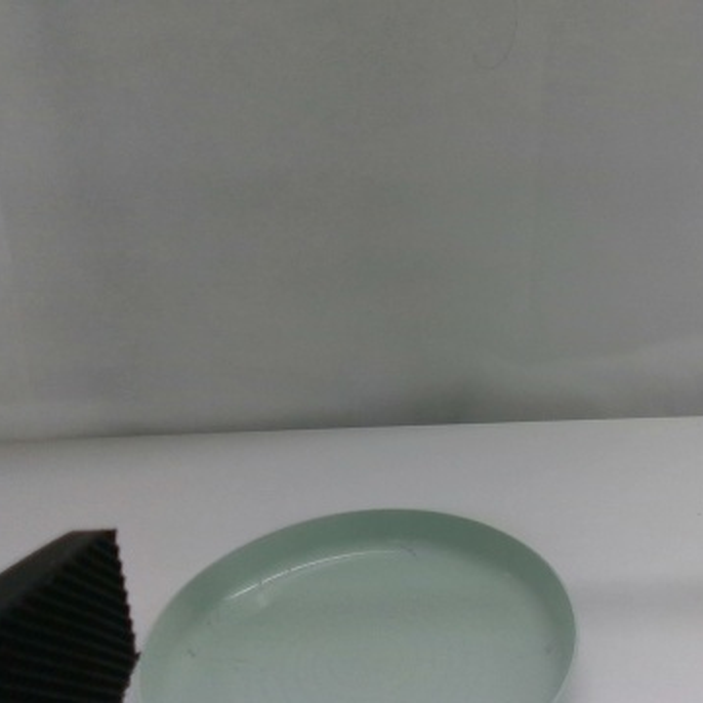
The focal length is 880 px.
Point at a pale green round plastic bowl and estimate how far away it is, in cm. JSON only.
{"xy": [391, 606], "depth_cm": 42.6}
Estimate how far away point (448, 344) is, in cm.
60.7
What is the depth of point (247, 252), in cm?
57.1
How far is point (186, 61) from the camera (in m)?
0.524
